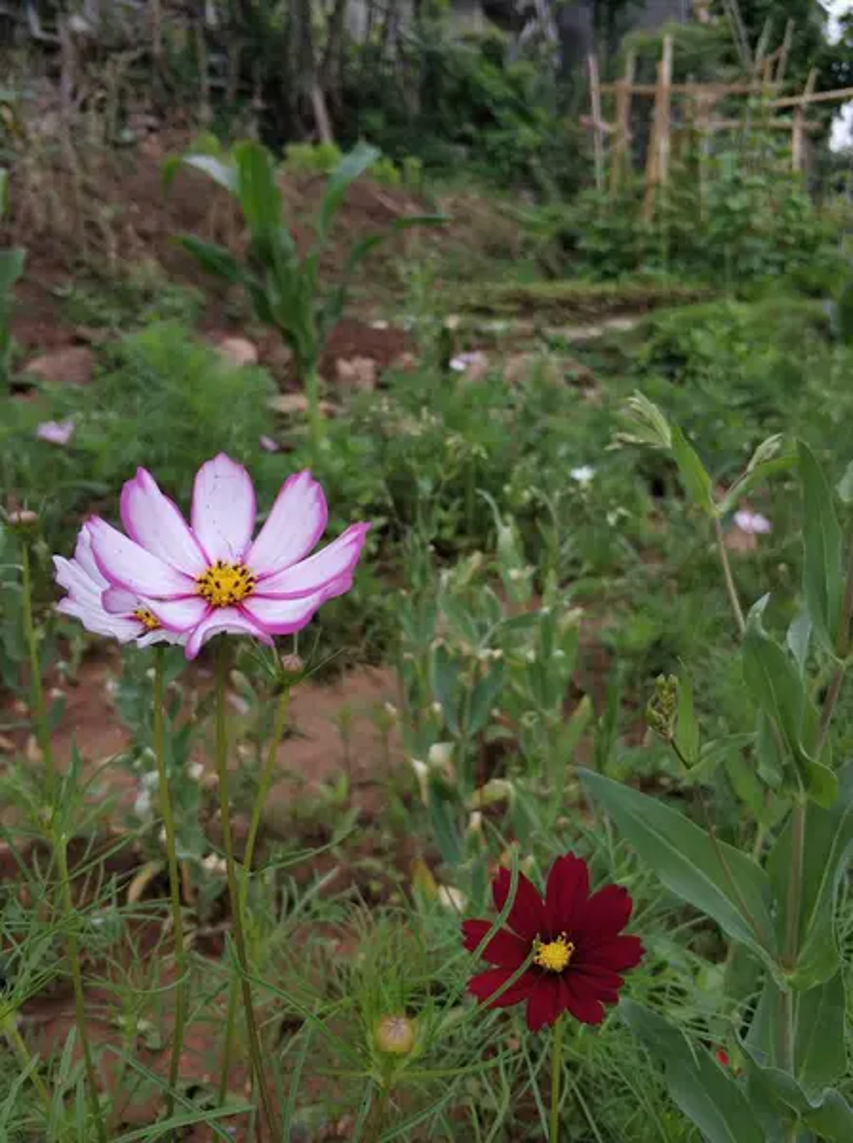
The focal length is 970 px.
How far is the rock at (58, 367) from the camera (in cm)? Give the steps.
Endpoints: (24, 367), (93, 367)
Physical span ≈ 9.8 cm
Apparent span = 93 − 24 = 69 px
Depth = focal length × physical span ÷ apparent span = 970 × 9.8 ÷ 69 = 137.8 cm
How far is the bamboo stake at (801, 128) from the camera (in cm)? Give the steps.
Endpoints: (810, 71), (797, 172)
Physical span ≈ 36.3 cm
Apparent span = √((810 − 797)² + (172 − 71)²) = 102 px
Depth = focal length × physical span ÷ apparent span = 970 × 36.3 ÷ 102 = 345.2 cm
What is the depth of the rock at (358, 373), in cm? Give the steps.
Endpoints: (335, 373), (377, 373)
Physical span ≈ 6.2 cm
Apparent span = 377 − 335 = 42 px
Depth = focal length × physical span ÷ apparent span = 970 × 6.2 ÷ 42 = 143.2 cm
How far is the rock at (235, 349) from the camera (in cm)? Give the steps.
Endpoints: (217, 350), (257, 350)
Physical span ≈ 6.1 cm
Apparent span = 257 − 217 = 40 px
Depth = focal length × physical span ÷ apparent span = 970 × 6.1 ÷ 40 = 147.9 cm
